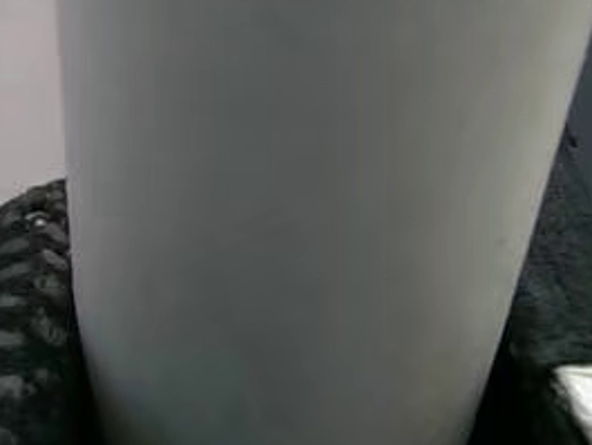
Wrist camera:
If you stretched a string from the leg @ (351, 119) straight to the spot at pixel (454, 408), how long would it be? Measure in millimetres. A rough figure will do. Number only. 23
Give me the range from the camera to the leg @ (351, 119). Measure in millimetres. A rough figure will do. Number only. 55
depth from camera for the spot at pixel (394, 332)
Measure in millimetres. A rough figure will do. Number only. 59
So how far is the spot at pixel (50, 401) from the spot at pixel (175, 224)? Measure in millimetres. A rough figure will do. Number only. 17
the depth at the spot at pixel (43, 226)? Measure in millimetres. A rough figure will do. Number only. 74
What's the camera's distance to the spot at pixel (175, 224)? Measure in millimetres. A rough figure will do. Number only. 56
